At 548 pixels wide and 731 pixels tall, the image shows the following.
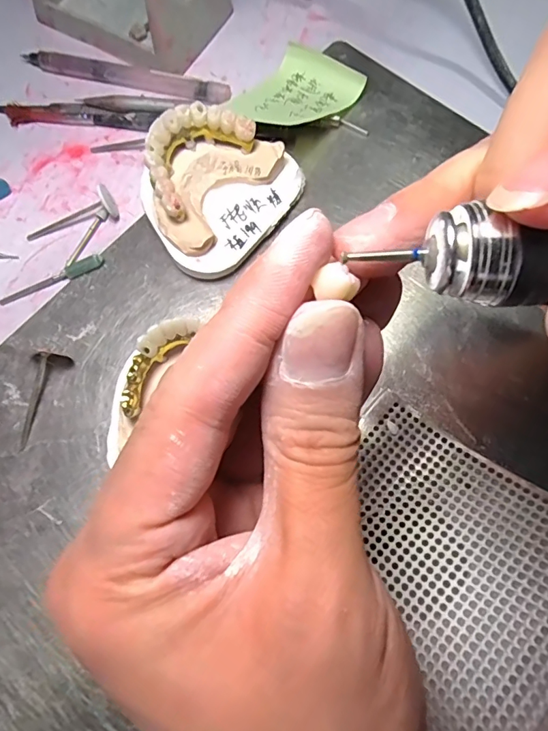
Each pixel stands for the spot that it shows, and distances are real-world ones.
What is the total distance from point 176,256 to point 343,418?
151 millimetres

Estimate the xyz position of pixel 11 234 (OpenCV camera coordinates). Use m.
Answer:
(-0.136, -0.068, 0.240)

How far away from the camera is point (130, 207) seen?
244 millimetres

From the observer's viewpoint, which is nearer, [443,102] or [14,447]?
[14,447]

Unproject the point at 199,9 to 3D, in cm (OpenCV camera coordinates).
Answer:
(-4.1, -19.5, 25.5)

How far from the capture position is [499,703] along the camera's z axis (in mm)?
138

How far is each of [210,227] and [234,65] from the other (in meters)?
0.116

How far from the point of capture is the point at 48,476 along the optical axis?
204 millimetres

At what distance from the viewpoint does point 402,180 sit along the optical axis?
0.245 metres

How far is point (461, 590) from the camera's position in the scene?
164mm

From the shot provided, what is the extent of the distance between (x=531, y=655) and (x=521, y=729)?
2.0 cm

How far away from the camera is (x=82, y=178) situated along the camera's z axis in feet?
0.818

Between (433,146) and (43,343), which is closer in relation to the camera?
(43,343)

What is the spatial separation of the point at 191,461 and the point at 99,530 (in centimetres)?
2.2

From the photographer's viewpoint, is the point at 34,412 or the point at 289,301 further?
the point at 34,412

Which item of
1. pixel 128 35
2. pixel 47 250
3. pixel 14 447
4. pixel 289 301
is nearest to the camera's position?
pixel 289 301

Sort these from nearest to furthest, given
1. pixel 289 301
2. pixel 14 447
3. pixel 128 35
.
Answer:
pixel 289 301, pixel 14 447, pixel 128 35

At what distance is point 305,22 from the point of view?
27.9 centimetres

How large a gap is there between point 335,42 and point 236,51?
0.192 feet

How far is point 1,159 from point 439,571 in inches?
11.52

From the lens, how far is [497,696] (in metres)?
0.140

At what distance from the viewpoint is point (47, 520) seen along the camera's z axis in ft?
0.652

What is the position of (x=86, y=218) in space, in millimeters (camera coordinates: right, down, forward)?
(-97, -76, 241)
